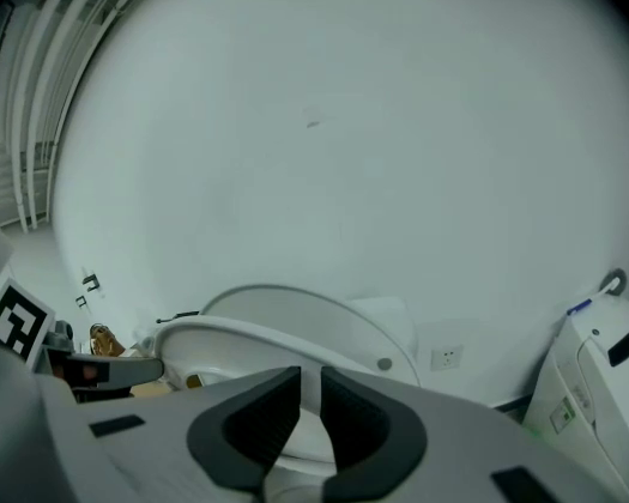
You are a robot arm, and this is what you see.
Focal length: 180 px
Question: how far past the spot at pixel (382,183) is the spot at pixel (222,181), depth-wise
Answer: 7.5 centimeters

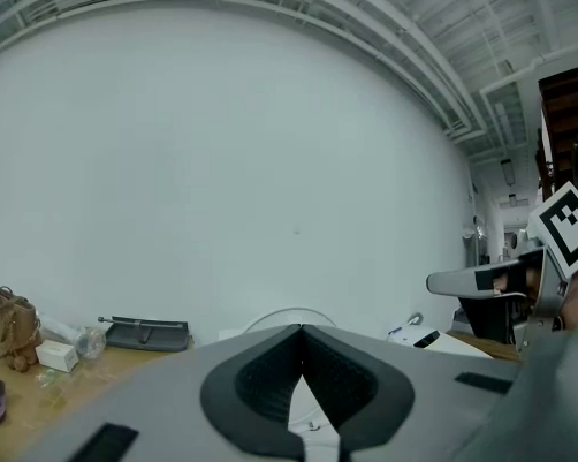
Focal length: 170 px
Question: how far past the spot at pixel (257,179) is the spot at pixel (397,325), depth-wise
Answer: 22.4 centimeters

